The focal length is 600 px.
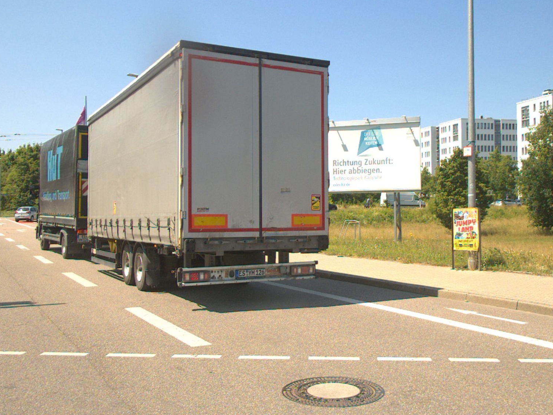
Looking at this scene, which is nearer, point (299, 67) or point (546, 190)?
point (299, 67)

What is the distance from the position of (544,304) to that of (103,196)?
9.27 meters

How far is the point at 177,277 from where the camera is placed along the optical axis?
10.8m

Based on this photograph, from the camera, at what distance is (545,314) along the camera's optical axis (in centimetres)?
833

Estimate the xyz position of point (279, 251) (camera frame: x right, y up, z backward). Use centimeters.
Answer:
(5, -62, -890)

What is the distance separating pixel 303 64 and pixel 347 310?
3.62 metres

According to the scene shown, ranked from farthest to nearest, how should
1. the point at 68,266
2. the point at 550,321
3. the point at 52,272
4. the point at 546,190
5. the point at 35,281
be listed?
the point at 546,190
the point at 68,266
the point at 52,272
the point at 35,281
the point at 550,321

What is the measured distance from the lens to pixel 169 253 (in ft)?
32.3

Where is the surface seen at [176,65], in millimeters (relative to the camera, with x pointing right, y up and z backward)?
(-1448, 1946, -8610)

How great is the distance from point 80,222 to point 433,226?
57.3 metres

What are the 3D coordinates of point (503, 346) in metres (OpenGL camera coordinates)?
(2.47, -1.44, -6.44)

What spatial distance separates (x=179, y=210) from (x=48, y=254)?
13.7 metres

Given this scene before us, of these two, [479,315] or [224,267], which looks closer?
[479,315]

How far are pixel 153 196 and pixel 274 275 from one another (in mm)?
2513

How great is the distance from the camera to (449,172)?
6069 centimetres

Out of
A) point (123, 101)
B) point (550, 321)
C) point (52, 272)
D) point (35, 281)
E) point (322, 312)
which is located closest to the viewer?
point (550, 321)

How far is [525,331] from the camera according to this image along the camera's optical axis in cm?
714

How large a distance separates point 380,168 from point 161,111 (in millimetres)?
26175

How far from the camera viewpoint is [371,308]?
352 inches

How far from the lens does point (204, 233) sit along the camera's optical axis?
8.29 metres

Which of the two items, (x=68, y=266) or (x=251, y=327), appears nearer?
(x=251, y=327)

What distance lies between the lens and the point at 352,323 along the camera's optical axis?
308 inches

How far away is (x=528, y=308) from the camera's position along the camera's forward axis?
8.61 m
